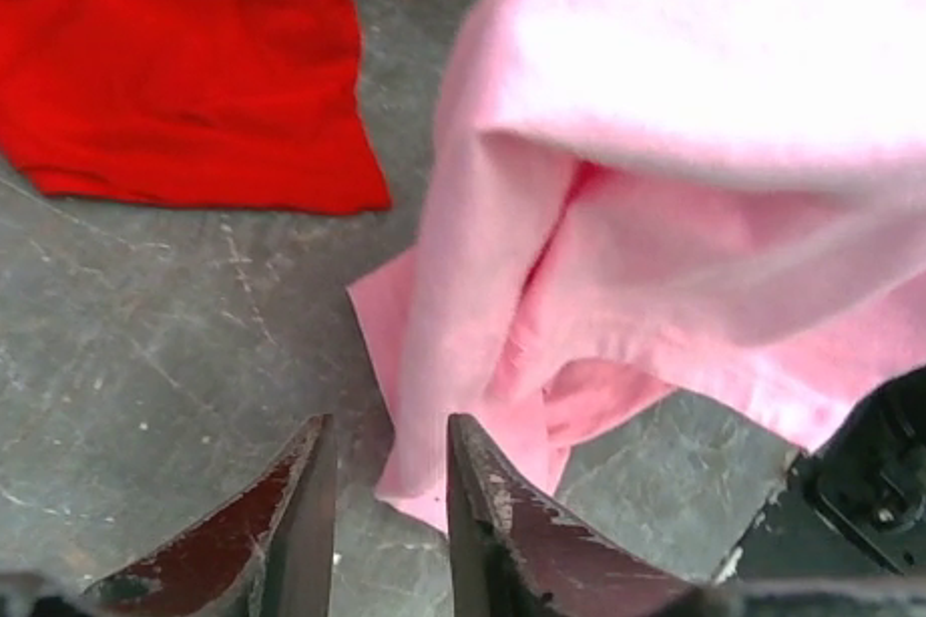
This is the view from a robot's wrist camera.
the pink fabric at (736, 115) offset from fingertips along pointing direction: 0.014 m
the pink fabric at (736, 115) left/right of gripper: right
